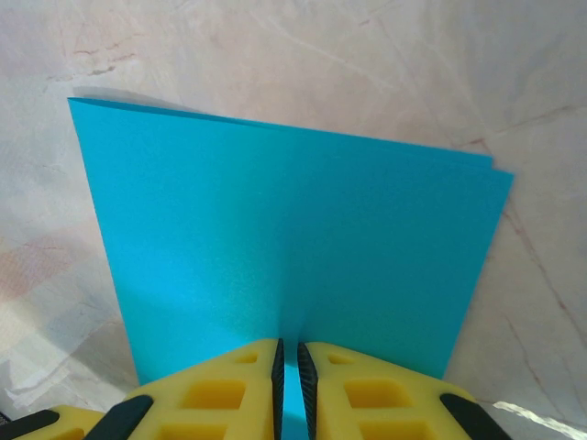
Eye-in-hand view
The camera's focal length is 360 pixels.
From this vantage point, how far off is pixel 322,407?
Answer:
Roughly 2.4 inches from the viewpoint.
what is distance between pixel 322,407 and pixel 297,254
Answer:
I get 1.2 inches.
How much distance separates the camera from pixel 310,369?
Answer:
Depth: 3.0 inches.
How long would a straight line from pixel 310,369 to pixel 404,213 be?
Answer:
approx 1.6 inches
is pixel 297,254 behind pixel 158,336 depth-wise
Answer:
No.
